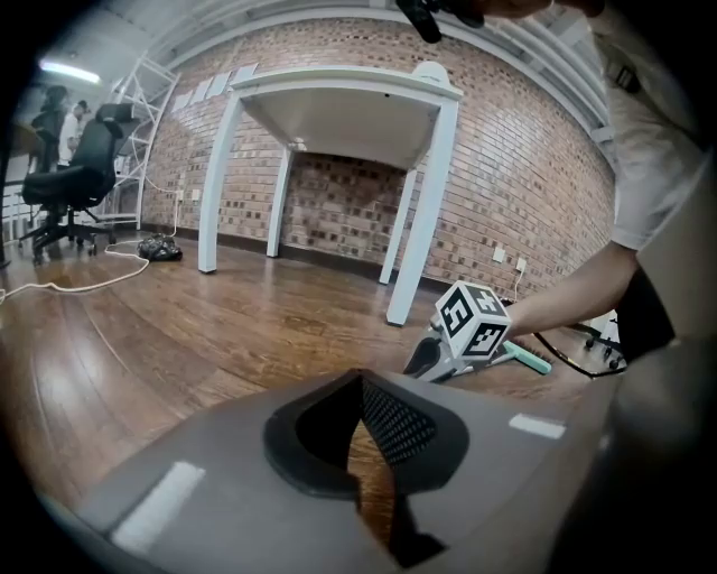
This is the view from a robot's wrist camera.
> Does the white table at x=426, y=213 lie farther from the camera than the point at x=352, y=234?
no
> Give me the range from the camera to the point at x=260, y=362. Answer in a sentence.
I'd say 24.9 cm.
> The point at x=304, y=295 — depth? Answer in a sentence.
It's about 57.4 cm away.
> The point at x=215, y=302 is how far from the camera? Answer in a sentence.
I'd say 37.5 cm.
> How far does the point at x=303, y=268 lie from the point of view of this shot? Tell me briefly.
93.3 cm, roughly.
> distance from camera to the point at x=425, y=244? Answer in a sentence.
That's 43.2 cm.
> What's the z-distance of the point at x=424, y=298 from the camera? Answer in a sentence.
It's about 88.8 cm away.
> Estimate the distance that separates the point at x=352, y=234 and the white table at x=426, y=213. Tell me briefly.
Estimated: 65.8 cm.
